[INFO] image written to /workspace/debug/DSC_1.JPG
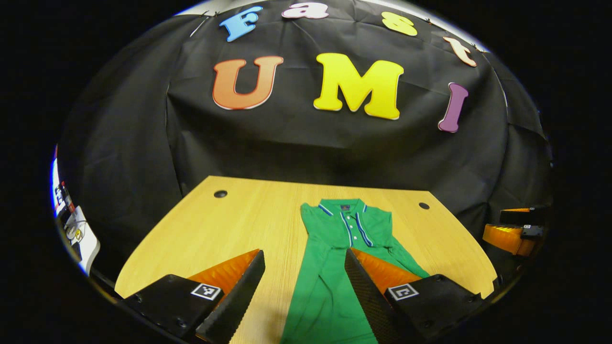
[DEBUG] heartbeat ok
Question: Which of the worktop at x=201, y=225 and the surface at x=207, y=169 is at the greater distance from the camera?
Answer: the surface at x=207, y=169

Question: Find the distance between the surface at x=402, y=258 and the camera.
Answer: 9.5 inches

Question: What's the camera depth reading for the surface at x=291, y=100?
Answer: 17.8 inches

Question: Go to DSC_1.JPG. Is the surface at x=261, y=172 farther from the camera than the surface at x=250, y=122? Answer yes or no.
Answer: yes

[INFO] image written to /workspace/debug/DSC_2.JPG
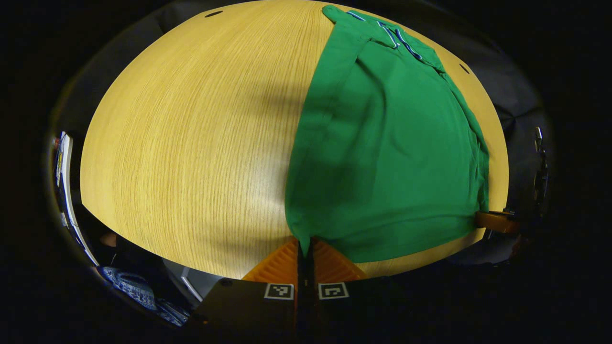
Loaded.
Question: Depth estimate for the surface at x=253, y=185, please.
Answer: 4.8 inches

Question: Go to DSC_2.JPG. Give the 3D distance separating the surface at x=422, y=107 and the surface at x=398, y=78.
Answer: 1.9 inches

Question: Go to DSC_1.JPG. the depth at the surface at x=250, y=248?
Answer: 11.2 inches

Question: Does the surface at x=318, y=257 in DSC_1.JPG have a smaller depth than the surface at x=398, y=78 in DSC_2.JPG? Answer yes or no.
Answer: no

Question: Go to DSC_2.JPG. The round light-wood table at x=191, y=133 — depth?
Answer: 4.5 inches

